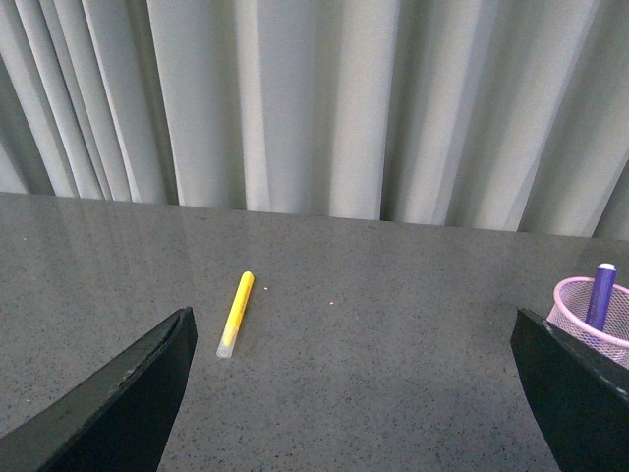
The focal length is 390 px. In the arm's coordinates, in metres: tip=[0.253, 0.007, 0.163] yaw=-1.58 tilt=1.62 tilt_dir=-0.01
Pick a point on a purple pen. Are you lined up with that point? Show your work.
Purple pen: at (605, 272)
Where the gripper would land if it went straight down: below the image
Error right in the image ≈ 0.273 m
Error up in the image ≈ 0.235 m
Image right, in the arm's axes = (cos(yaw), sin(yaw)) = (cos(-1.58), sin(-1.58)) = (-0.009, -1.000)
Image up, in the arm's axes = (-sin(yaw), cos(yaw)) = (1.000, -0.009)
Move = error right × image right + error up × image up = 0.273 × (-0.009, -1.000) + 0.235 × (1.000, -0.009) = (0.233, -0.275) m
New position = tip + move = (0.253, 0.007) + (0.233, -0.275) = (0.486, -0.268) m
Distance to move = √(0.233² + (-0.275)²) = 0.360 m
Lined up (within 0.02 m)? 0.360 ≥ 0.02, so no
